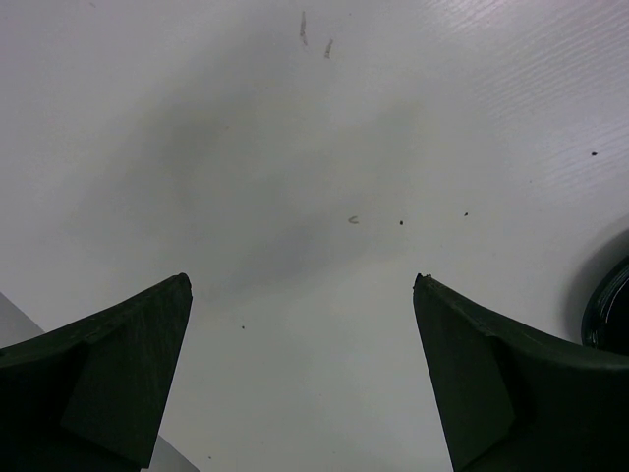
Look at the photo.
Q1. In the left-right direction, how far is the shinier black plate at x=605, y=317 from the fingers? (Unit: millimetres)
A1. Looks like 196 millimetres to the right.

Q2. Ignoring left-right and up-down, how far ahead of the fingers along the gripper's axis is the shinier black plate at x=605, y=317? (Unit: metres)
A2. About 0.037 metres, forward only.

